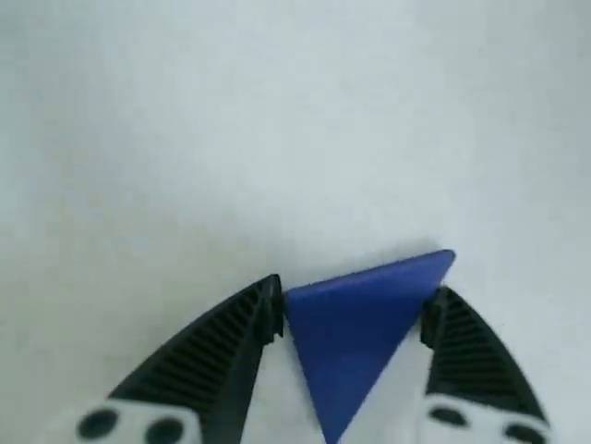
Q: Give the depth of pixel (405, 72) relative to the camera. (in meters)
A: 0.116 metres
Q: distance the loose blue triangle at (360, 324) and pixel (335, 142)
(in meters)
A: 0.052 metres
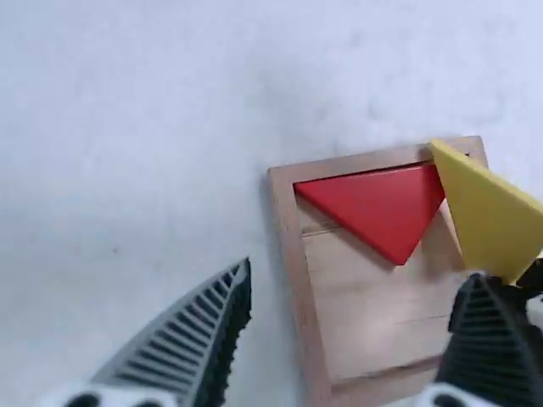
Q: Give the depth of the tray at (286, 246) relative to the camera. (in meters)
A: 0.172 metres
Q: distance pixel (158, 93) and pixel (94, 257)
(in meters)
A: 0.078 metres
